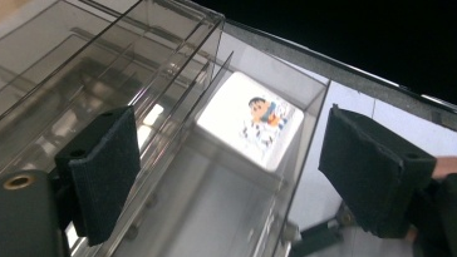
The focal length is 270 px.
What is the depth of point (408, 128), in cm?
29.9
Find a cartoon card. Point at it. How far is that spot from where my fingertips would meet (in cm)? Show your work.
Where the fingertips would meet: pixel (224, 138), depth ≈ 10.8 cm
Cartoon card: pixel (254, 120), depth ≈ 17.6 cm
Ahead = object depth - fingertip depth = 17.6 - 10.8 = 6.8 cm
Right of the fingertips ≈ 2.2 cm
Down from the fingertips ≈ -1.5 cm
Distance = √(ahead² + right² + down²) = √(6.8² + 2.2² + (-1.5)²) = 7.3 cm
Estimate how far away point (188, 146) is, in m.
0.244
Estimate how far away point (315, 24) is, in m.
1.220
